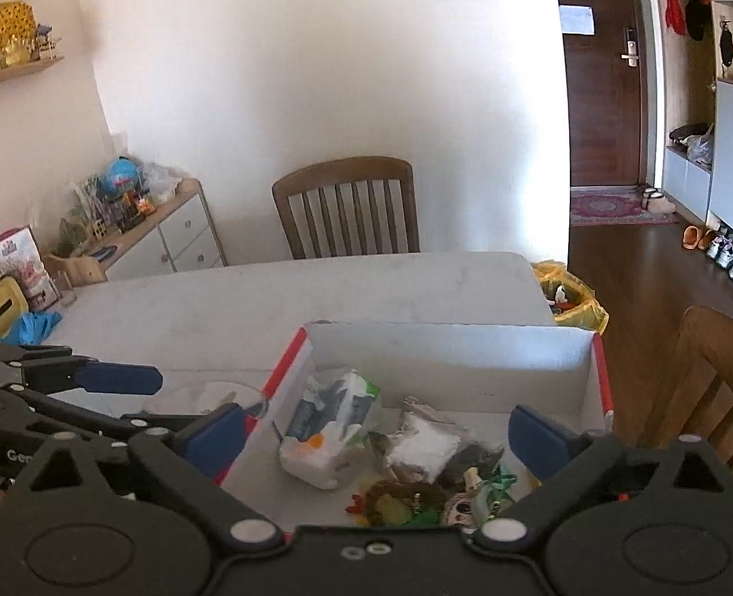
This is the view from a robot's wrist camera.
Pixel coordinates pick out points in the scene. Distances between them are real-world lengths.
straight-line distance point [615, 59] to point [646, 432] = 2.762 metres
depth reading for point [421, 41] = 1.102 metres
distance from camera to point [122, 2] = 1.069 metres
